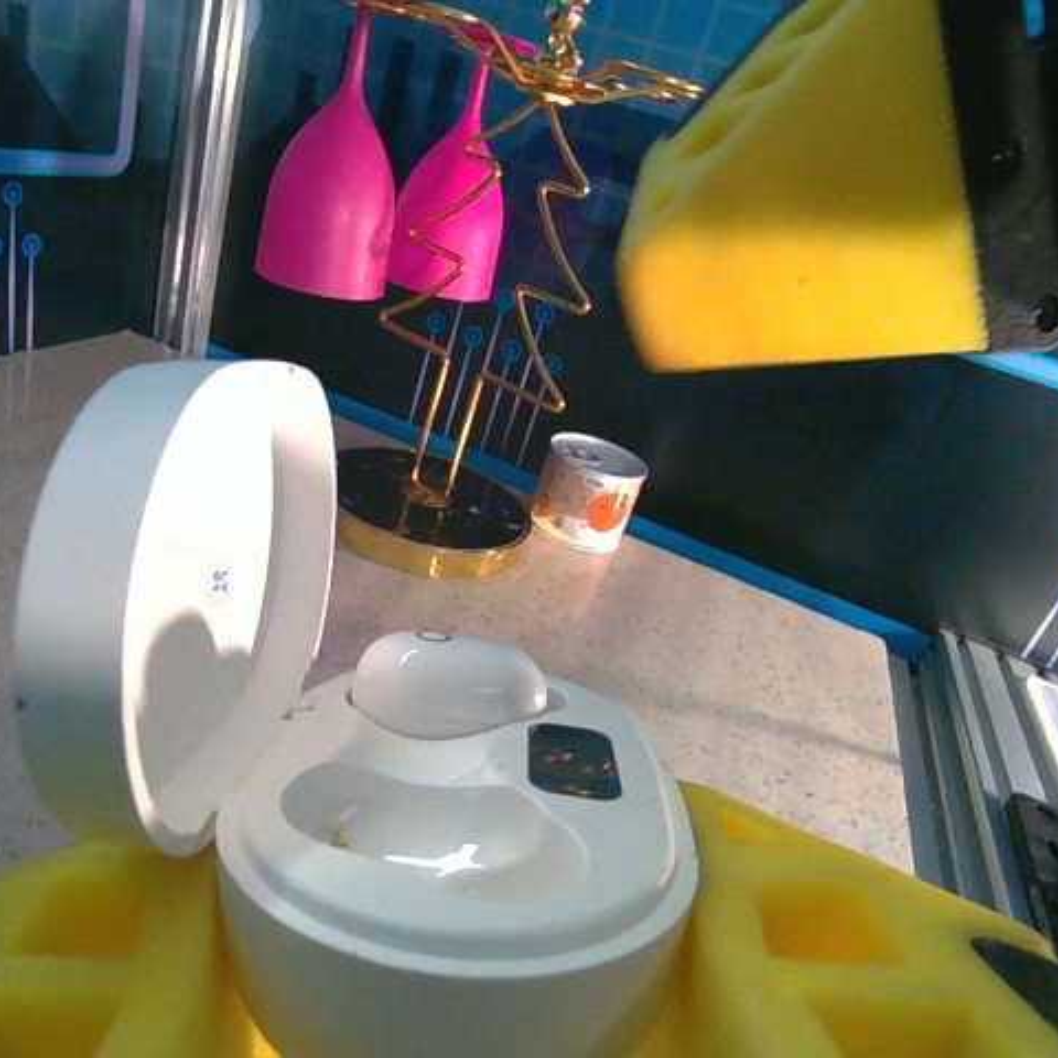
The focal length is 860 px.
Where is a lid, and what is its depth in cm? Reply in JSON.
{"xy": [177, 560], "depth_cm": 7.1}
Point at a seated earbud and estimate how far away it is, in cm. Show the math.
Pixel: (428, 684)
Endpoints: (353, 686), (545, 686)
Apparent size = 545 - 353 = 192 px
True size: about 2.0 cm
Distance from the camera = focal length * true size / apparent size = 860 * 2.0 / 192 = 9.0 cm
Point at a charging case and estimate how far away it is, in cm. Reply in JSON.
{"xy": [477, 893], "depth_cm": 6.2}
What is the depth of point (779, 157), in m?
0.107
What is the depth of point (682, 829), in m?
0.072
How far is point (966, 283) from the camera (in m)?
0.122
